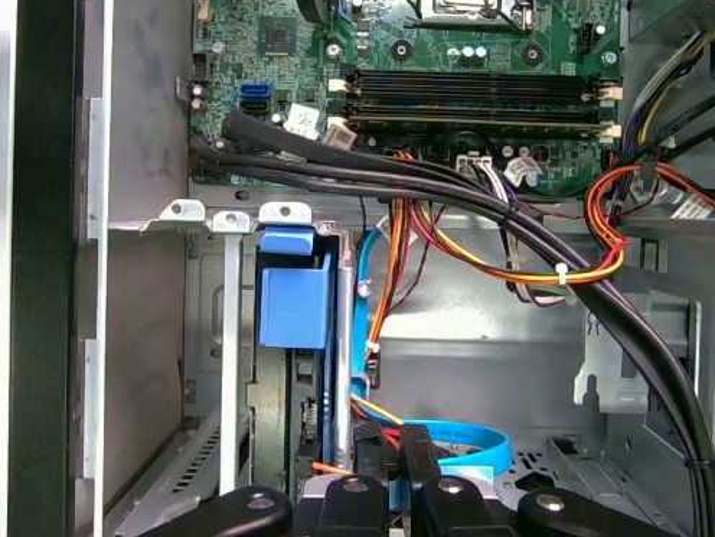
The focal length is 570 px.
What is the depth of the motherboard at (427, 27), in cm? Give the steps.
Real span ≈ 24.2 cm
Endpoints: (195, 21), (619, 32)
Span in pixels = √((619 − 195)² + (32 − 21)²) = 424 px
Distance = focal length × real span / span in pixels = 570 × 24.2 / 424 = 32.5 cm
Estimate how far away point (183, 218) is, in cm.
18.6
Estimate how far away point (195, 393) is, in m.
0.342
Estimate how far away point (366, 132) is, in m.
0.317
